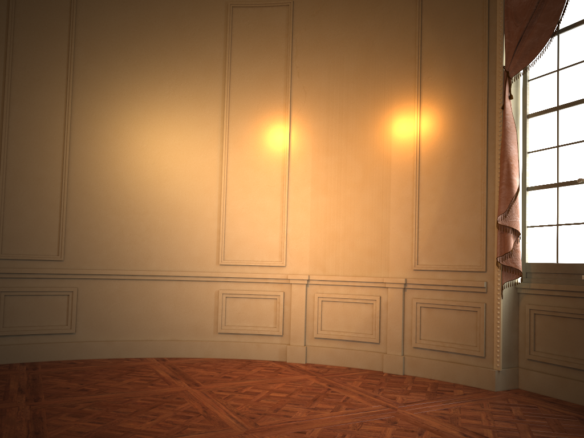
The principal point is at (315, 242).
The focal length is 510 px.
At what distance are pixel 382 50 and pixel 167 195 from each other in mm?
2638

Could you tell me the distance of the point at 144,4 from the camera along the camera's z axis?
533 centimetres

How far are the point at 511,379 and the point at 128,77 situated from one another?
4692 millimetres

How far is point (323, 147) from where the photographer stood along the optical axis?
519cm

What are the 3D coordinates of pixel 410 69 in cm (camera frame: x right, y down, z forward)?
(91, -165, 483)

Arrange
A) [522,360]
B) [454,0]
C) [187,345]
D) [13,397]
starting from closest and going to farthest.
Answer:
[13,397], [522,360], [454,0], [187,345]

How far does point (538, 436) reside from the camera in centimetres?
302

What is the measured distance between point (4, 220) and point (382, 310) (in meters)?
3.66

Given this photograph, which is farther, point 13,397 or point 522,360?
point 522,360

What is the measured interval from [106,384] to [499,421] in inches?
116

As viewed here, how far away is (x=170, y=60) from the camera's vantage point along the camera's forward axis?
211 inches

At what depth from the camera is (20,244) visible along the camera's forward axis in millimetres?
4800

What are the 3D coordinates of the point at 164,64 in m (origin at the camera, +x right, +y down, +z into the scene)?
(-1.60, -1.88, 5.35)

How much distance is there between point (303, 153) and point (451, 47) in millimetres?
1742

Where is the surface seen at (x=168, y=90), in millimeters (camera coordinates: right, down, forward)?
(-1552, -1606, 5345)

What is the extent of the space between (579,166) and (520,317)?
1313 millimetres

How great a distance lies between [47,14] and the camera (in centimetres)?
497

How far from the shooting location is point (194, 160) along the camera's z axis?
211 inches

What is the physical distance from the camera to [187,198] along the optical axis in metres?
5.32

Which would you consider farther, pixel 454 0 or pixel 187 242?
pixel 187 242

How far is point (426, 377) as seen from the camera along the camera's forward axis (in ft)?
14.9

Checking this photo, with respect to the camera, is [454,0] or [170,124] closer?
[454,0]

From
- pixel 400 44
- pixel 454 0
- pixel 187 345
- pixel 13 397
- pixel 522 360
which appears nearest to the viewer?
pixel 13 397
